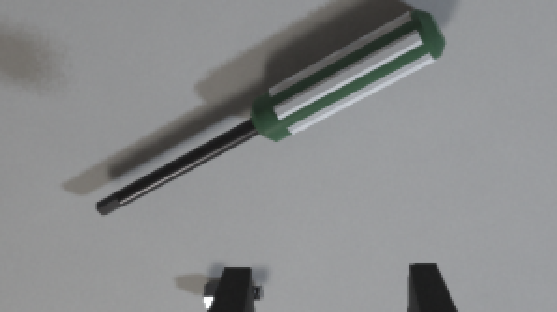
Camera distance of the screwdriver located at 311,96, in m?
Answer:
0.20 m
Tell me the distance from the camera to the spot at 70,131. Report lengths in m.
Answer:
0.24 m
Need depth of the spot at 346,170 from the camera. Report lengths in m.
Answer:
0.24 m
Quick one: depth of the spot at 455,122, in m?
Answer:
0.22 m
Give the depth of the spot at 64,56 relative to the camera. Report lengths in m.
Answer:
0.23 m
